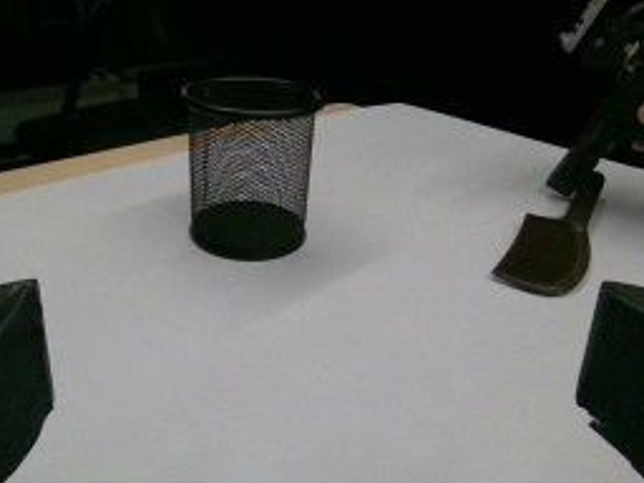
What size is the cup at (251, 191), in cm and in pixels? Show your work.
True span ~ 12.6 cm
Endpoints: (251, 79), (251, 260)
Span in pixels = 260 - 79 = 181 px
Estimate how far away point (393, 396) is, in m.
0.27
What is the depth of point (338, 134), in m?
0.61
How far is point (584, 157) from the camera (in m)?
0.45
